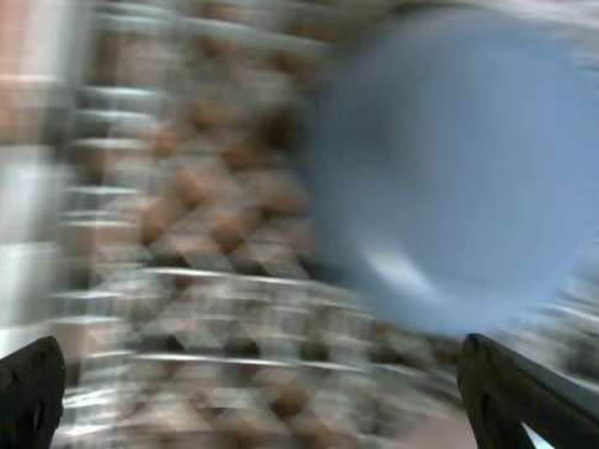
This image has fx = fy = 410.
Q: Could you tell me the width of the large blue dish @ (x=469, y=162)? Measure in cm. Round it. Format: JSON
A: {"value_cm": 17}
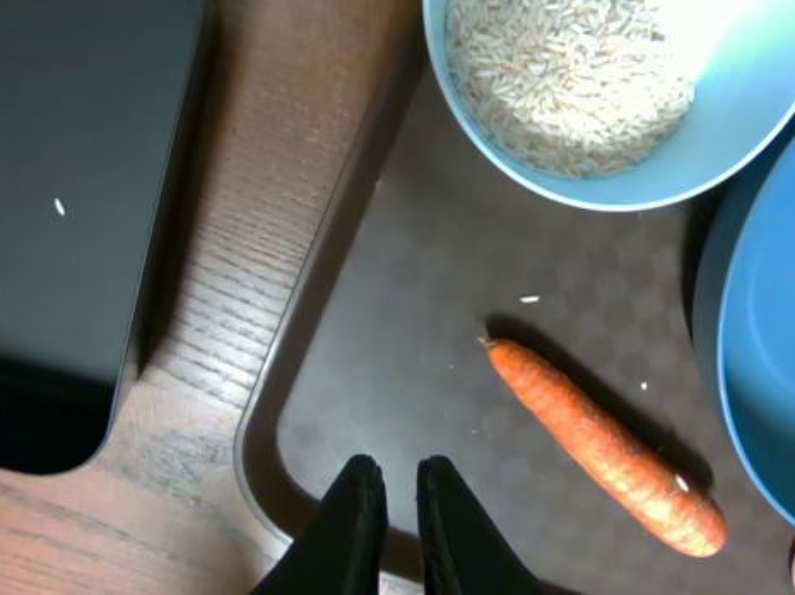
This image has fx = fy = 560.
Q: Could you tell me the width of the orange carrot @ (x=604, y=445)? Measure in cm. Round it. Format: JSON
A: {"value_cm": 2}
